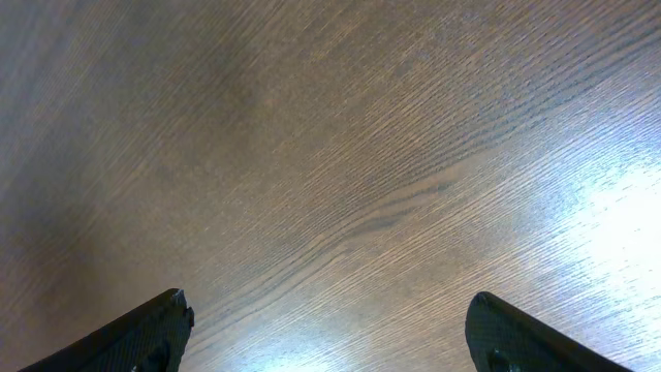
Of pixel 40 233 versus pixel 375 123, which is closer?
pixel 375 123

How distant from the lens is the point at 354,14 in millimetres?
239

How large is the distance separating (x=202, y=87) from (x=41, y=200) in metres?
0.241

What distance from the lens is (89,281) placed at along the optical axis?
37.4 centimetres

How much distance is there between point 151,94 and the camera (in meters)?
0.294

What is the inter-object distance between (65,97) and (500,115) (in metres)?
0.383

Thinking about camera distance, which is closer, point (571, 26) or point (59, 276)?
point (571, 26)

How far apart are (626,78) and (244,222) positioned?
298 mm

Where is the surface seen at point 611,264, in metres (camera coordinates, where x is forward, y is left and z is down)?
(0.240, -0.206, 0.057)

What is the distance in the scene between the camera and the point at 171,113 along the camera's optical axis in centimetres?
29.4

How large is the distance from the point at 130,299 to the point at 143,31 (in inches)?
10.81

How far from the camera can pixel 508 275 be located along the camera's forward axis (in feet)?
0.850

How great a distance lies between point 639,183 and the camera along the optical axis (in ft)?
0.731

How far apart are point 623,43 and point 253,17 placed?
249 mm

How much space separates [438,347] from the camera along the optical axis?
11.41 inches

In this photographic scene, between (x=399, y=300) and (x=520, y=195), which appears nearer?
(x=520, y=195)

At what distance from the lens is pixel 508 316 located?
0.248ft

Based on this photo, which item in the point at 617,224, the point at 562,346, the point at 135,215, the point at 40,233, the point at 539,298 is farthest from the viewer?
the point at 40,233

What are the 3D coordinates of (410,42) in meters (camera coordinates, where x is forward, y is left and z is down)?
(0.234, -0.058, -0.100)

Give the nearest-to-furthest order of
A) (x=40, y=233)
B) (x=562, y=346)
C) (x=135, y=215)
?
(x=562, y=346), (x=135, y=215), (x=40, y=233)

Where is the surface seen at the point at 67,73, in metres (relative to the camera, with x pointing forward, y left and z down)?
(0.310, 0.243, -0.104)

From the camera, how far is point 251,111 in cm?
27.6

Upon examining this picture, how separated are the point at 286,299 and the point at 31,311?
0.347 meters
